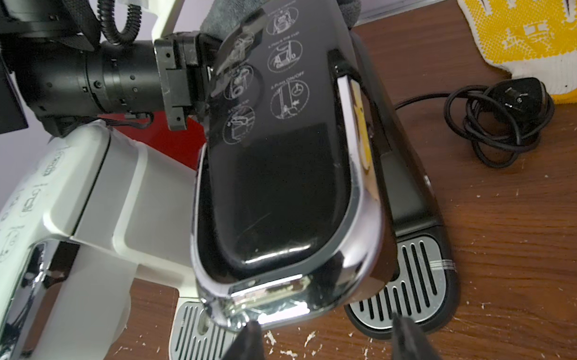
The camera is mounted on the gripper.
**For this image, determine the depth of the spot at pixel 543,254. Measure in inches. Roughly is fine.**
11 inches.

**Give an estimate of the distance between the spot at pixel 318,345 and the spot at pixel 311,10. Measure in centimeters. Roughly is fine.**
31 centimeters.

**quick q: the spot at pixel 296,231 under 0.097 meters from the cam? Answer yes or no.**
No.

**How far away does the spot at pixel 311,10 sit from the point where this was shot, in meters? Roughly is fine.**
0.19 meters.

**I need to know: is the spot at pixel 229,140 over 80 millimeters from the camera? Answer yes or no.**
Yes.

